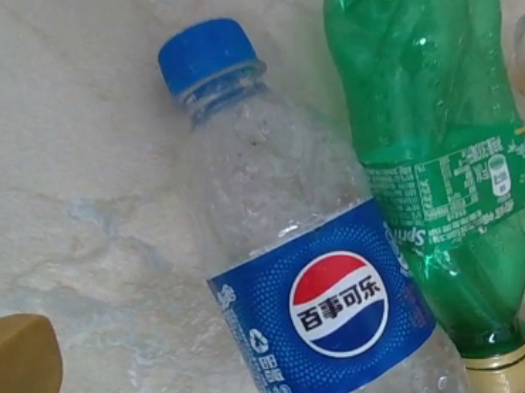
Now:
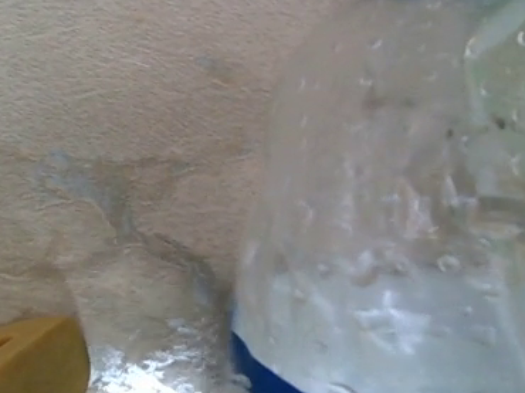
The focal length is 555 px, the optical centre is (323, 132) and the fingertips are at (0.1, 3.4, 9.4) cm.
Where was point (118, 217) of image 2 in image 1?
[108, 228]
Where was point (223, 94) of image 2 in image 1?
[158, 162]
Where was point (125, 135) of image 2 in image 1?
[110, 185]
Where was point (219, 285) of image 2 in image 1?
[162, 263]
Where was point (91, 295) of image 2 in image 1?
[94, 272]
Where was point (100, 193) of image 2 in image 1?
[98, 216]
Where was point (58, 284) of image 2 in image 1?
[77, 266]
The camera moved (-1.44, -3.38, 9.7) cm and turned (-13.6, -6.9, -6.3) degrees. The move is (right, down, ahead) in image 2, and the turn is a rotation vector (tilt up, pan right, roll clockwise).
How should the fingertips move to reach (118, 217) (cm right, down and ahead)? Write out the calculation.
Match in image 1: (108, 228)
Lens distortion: small
With the camera's turn undone = (108, 228) rotated by (13.6, 6.9, 6.3) degrees = (182, 75)
Shift in y = 75 - 217 = -142 px
Pixels from centre = 75 - 132 = -57 px
Depth = (focal length * move down - pixels from centre * move ahead) / shift = (555 * (-3.38) - (-57) * 9.7) / (-142) = (-1875.9 - (-552.9)) / (-142) = -1323 / (-142) = 9.3 cm
Right of the camera = (x - centre x) * depth / focal length = (118 - 323) * 9.3 / 555 = -3.4 cm
Down from the camera = (y - centre y) * depth / focal length = (217 - 132) * 9.3 / 555 = 1.4 cm
From the fingertips = (right, down, depth) - fingertips = (-3.4, 1.4, 9.3) - (0.1, 3.4, 9.4) = (-3.5, -2.0, -0.1) cm
Between the fingers? maybe
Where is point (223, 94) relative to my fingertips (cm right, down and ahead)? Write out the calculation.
Match in image 1: (158, 162)
Lens distortion: small
With the camera's turn undone = (158, 162) rotated by (13.6, 6.9, 6.3) degrees = (231, 16)
Shift in y = 16 - 94 = -78 px
Pixels from centre = 16 - 132 = -116 px
Depth = (focal length * move down - pixels from centre * move ahead) / shift = (555 * (-3.38) - (-116) * 9.7) / (-78) = (-1875.9 - (-1125.2)) / (-78) = -750.7 / (-78) = 9.6 cm
Right of the camera = (x - centre x) * depth / focal length = (223 - 323) * 9.6 / 555 = -1.7 cm
Down from the camera = (y - centre y) * depth / focal length = (94 - 132) * 9.6 / 555 = -0.7 cm
From the fingertips = (right, down, depth) - fingertips = (-1.7, -0.7, 9.6) - (0.1, 3.4, 9.4) = (-1.8, -4.1, 0.2) cm
Between the fingers? no
